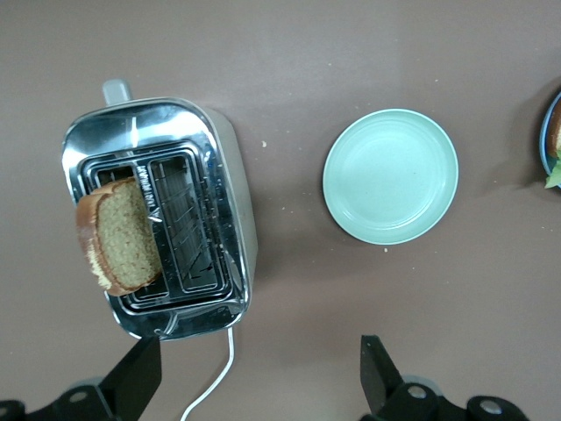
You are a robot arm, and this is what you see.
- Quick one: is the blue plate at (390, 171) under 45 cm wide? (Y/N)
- Y
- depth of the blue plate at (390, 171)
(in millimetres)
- approx. 509 mm
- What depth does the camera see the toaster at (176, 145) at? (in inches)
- approx. 12.5 in
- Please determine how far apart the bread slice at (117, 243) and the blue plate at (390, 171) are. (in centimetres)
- approx. 38.2 cm
